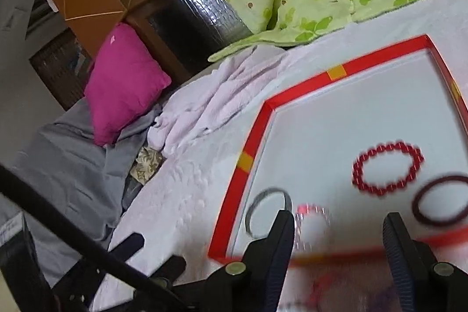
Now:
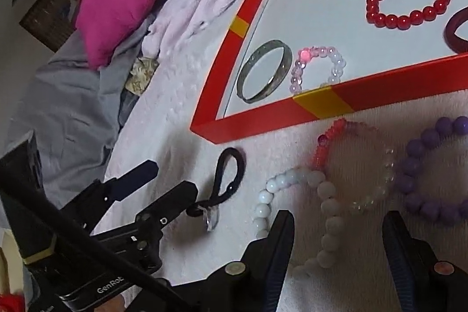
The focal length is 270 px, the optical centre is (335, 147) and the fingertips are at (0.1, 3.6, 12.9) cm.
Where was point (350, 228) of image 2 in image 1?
out of view
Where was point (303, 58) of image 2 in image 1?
[301, 211]
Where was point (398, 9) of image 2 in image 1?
[378, 176]
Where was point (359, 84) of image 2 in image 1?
[344, 255]
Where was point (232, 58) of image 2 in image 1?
[239, 193]
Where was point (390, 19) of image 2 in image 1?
[371, 188]
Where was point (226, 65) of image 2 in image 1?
[234, 201]
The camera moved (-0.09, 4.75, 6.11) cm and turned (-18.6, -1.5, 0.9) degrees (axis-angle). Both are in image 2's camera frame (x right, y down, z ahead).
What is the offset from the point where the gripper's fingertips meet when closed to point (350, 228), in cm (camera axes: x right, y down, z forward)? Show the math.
Match in image 1: out of view, so can't triangulate
Depth ≈ 13.4 cm
Right of the camera = (x - centre x) × depth / focal length = (350 - 335) × 13.4 / 270 = 0.7 cm
Down from the camera = (y - centre y) × depth / focal length = (228 - 147) × 13.4 / 270 = 4.0 cm
From the fingertips = (right, down, depth) - fingertips = (0.7, 4.0, 13.4) - (0.1, 3.6, 12.9) = (0.6, 0.4, 0.5) cm
Between the fingers? yes
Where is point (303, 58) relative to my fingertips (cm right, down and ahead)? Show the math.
Match in image 1: (301, 211)
Lens distortion: too large to triangulate
Depth ≈ 19.7 cm
Right of the camera ≈ -2.4 cm
Down from the camera ≈ -6.8 cm
From the fingertips = (right, down, depth) - fingertips = (-2.4, -6.8, 19.7) - (0.1, 3.6, 12.9) = (-2.5, -10.4, 6.8) cm
Between the fingers? no
